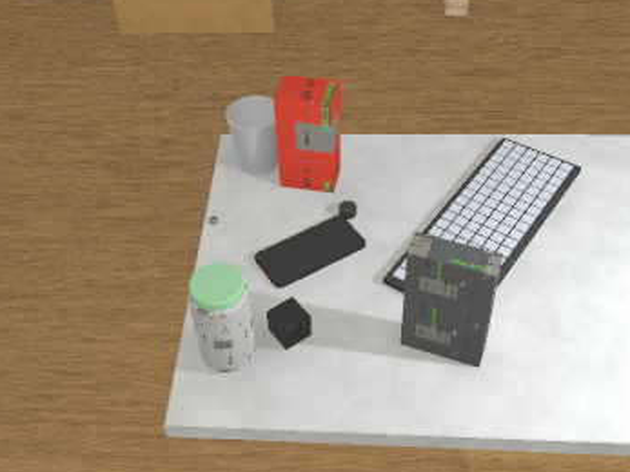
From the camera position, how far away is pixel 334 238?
3.864ft

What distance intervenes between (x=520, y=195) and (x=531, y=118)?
59.21 inches

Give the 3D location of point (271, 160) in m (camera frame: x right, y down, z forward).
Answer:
(-0.068, -0.119, 1.273)

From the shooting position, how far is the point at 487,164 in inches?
49.79

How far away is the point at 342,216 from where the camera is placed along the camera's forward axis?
1207 mm

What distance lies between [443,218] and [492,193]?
9.1cm

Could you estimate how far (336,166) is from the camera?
4.094 ft

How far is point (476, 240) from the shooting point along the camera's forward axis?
1.156m

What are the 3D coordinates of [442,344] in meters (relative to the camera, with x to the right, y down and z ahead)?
(0.157, 0.132, 1.026)

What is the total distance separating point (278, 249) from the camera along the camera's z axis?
3.825 ft

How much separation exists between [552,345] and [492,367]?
85 millimetres

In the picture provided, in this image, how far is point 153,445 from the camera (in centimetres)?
186.9

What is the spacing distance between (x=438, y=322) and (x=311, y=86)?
38.9 centimetres

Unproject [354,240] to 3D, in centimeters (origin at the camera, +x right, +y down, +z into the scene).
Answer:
(5.8, 0.5, 117.4)

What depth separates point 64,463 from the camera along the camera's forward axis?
1.842 meters

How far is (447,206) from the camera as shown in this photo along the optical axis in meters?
1.209
